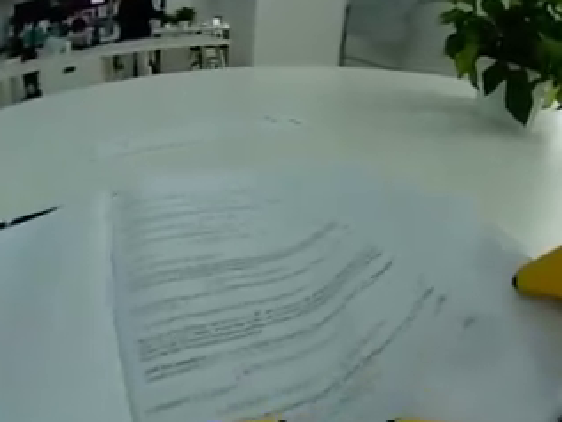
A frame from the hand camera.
Taking depth into account, the spot at [234, 34] and the spot at [424, 376] are 3.09 m apart.
The camera depth at the spot at [112, 31] is 3.91 m.
Measured from the camera, the spot at [348, 55] is 3.47 m away.
Along the camera's viewing axis, the spot at [378, 46] is 3.06 m out.
The segment joining the spot at [348, 55] and the spot at [378, 46] has a length of 0.46 m.
